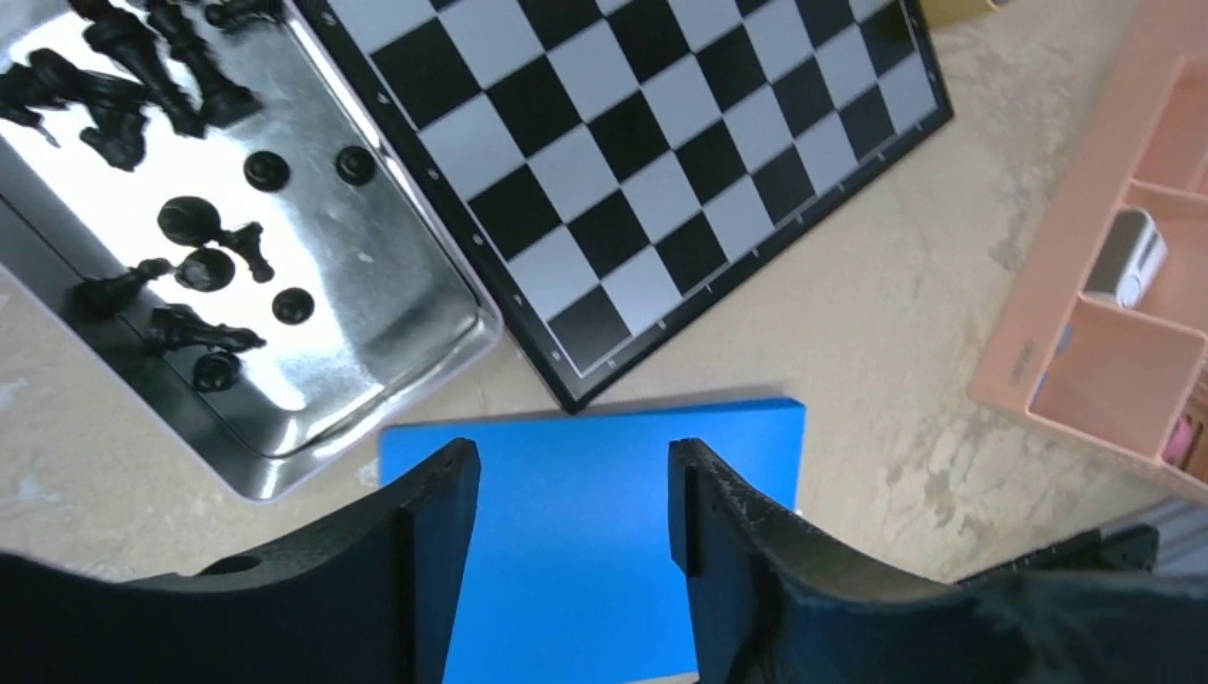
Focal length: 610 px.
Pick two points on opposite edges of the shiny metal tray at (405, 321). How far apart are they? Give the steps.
Actual size ≈ 12.4 cm
Opposite edges: (89, 342), (384, 143)
Size in the image = √((384 - 89)² + (342 - 143)²) = 356 px
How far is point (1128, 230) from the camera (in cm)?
38.6
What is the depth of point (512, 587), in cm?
30.9
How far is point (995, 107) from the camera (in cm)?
38.3
